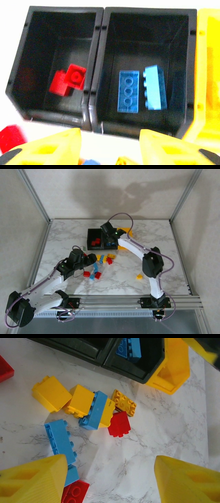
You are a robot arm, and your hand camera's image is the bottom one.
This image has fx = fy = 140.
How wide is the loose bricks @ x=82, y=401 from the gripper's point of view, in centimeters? About 3.2 cm
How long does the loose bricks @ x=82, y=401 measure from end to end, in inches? About 1.9 in
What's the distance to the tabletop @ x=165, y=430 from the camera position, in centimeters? About 39.6 cm
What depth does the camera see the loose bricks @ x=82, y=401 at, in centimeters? About 20.4 cm
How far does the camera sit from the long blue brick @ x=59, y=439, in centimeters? About 17.9 cm
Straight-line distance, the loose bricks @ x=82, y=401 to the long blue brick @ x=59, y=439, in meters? About 0.065 m
